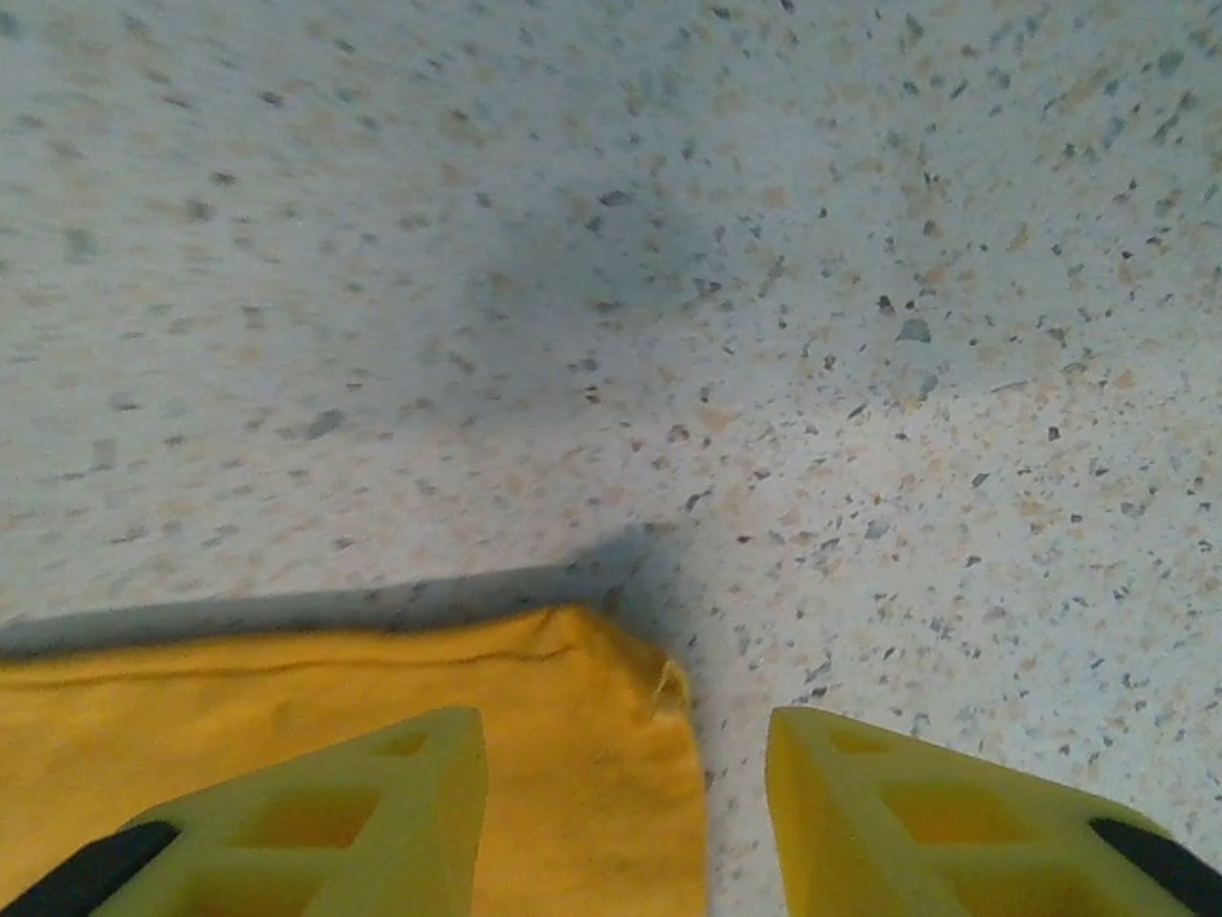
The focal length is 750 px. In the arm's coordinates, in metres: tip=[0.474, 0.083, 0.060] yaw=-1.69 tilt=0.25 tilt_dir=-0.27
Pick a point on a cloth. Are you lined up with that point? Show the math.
Cloth: at (111, 734)
Going straight down, the gripper lands at: (615, 624)
Offset right in the picture ≈ -0.094 m
Offset up in the picture ≈ -0.023 m
Picture right, in the arm's axes = (cos(yaw), sin(yaw)) = (cos(-1.69), sin(-1.69)) = (-0.119, -0.993)
Picture up, in the arm's axes = (-sin(yaw), cos(yaw)) = (0.993, -0.119)
Move = offset right × picture right + offset up × picture up = -0.094 × (-0.119, -0.993) + (-0.023) × (0.993, -0.119) = (-0.012, 0.096) m
Target = tip + move = (0.474, 0.083) + (-0.012, 0.096) = (0.462, 0.179) m
Length of the move = √((-0.012)² + 0.096²) = 0.097 m
Lined up (within 0.02 m)? 0.097 ≥ 0.02, so no
